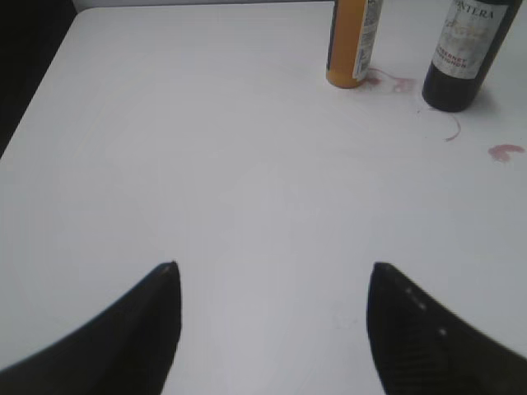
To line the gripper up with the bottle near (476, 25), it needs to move 194 mm right.
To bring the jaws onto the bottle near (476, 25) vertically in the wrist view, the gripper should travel 80 mm up.
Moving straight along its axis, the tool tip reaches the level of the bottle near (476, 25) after 312 mm.
